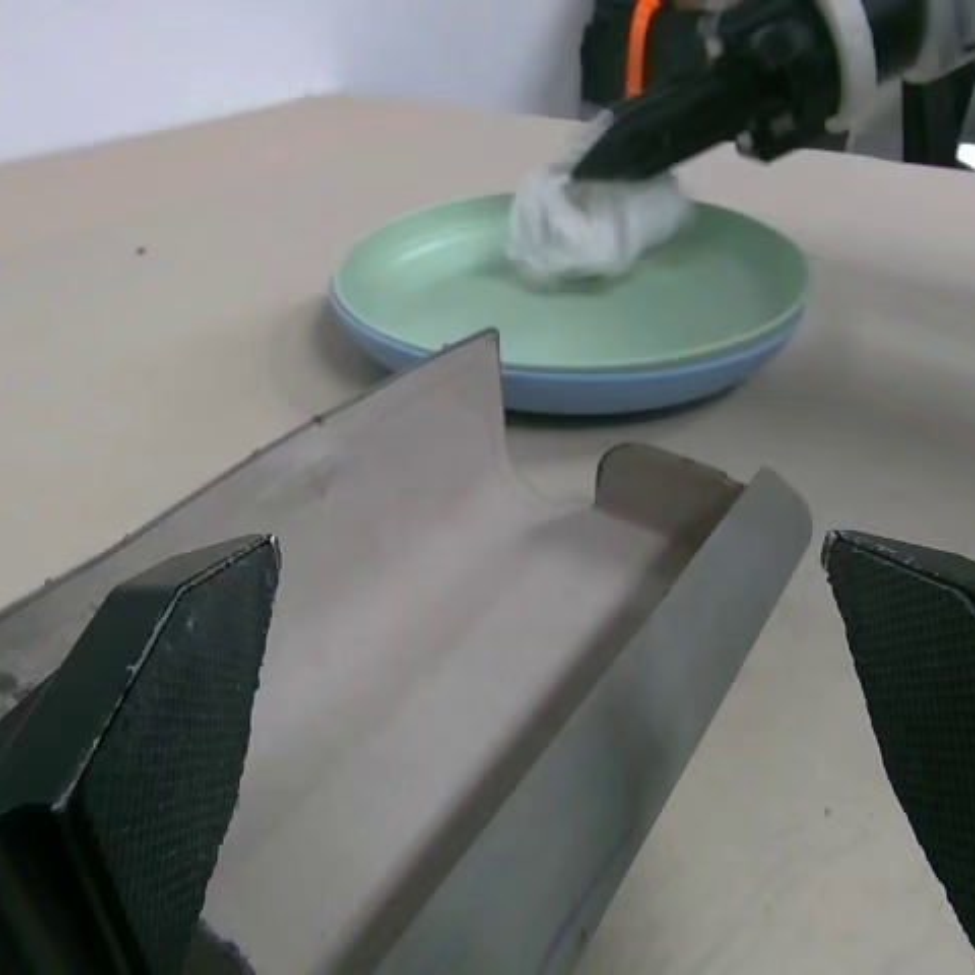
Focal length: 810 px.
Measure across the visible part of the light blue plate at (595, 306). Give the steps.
Physical size ≈ 17.7 cm
Edge pixels: (330, 295), (800, 316)
Apparent size = √((800 - 330)² + (316 - 295)²) = 470 px
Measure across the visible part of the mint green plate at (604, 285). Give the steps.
Physical size ≈ 18.7 cm
Edge pixels: (338, 275), (805, 294)
Apparent size = √((805 - 338)² + (294 - 275)²) = 467 px
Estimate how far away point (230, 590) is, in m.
0.086
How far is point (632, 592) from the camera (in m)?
0.206
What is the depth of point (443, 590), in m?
0.211
